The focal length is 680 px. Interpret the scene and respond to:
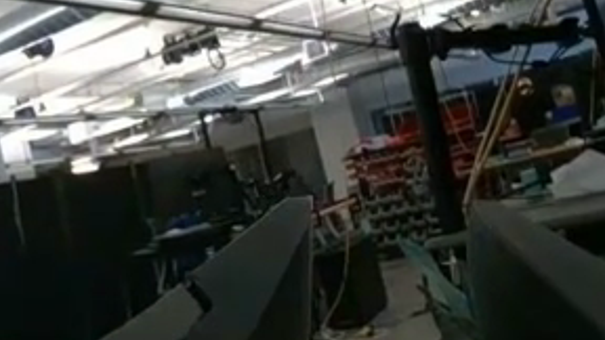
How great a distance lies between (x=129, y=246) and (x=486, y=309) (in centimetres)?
414.0

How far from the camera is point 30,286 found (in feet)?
12.787

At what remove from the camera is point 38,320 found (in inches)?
152.64

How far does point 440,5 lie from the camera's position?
527.4cm

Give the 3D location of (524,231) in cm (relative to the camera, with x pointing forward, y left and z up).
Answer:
(9.1, -3.0, -0.8)

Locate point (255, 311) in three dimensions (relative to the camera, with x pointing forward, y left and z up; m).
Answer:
(0.070, 0.005, -0.014)

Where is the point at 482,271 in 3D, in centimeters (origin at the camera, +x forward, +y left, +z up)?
(9.7, -2.6, -1.4)

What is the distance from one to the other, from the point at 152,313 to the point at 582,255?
51 mm

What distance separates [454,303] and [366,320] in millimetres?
3451

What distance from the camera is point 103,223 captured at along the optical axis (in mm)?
4066

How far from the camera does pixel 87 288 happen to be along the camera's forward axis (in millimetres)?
3966

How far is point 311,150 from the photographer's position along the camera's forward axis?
16.724 feet

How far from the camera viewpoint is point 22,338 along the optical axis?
12.629ft

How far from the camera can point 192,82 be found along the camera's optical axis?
520.8 cm

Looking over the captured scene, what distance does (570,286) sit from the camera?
7.4cm
